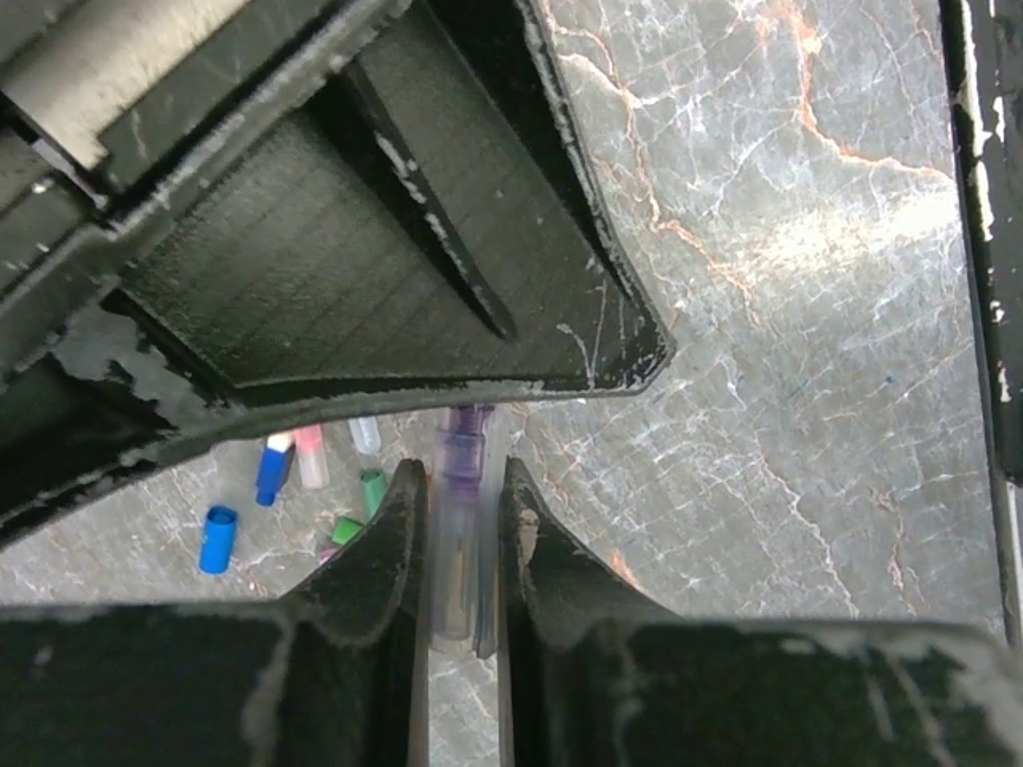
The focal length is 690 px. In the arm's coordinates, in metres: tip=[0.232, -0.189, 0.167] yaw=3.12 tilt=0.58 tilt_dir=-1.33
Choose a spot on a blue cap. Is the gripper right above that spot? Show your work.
Blue cap: pixel (219, 523)
Going straight down, the gripper lands at: (532, 311)
Error right in the picture ≈ -0.151 m
Error up in the picture ≈ -0.106 m
Picture right, in the arm's axes = (cos(yaw), sin(yaw)) = (cos(3.12), sin(3.12)) = (-1.000, 0.022)
Picture up, in the arm's axes = (-sin(yaw), cos(yaw)) = (-0.022, -1.000)
Move = error right × picture right + error up × picture up = -0.151 × (-1.000, 0.022) + (-0.106) × (-0.022, -1.000) = (0.153, 0.103) m
Goal = tip + move = (0.232, -0.189) + (0.153, 0.103) = (0.385, -0.086) m
Length of the move = √(0.153² + 0.103²) = 0.184 m
Lined up (within 0.02 m)? 0.184 ≥ 0.02, so no
